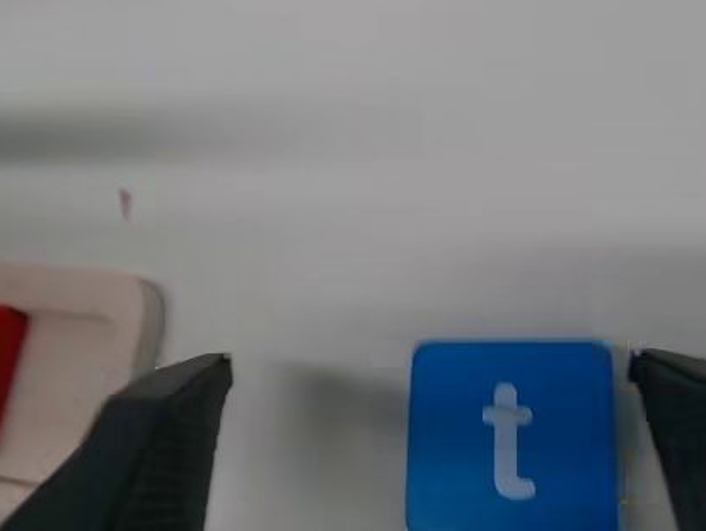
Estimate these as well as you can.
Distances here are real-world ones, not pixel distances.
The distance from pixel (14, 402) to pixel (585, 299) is 11.6 cm.
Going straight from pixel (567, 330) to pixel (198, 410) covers 6.9 cm.
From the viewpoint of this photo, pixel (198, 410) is 8.8 cm away.
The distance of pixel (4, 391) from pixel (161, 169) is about 5.8 cm.
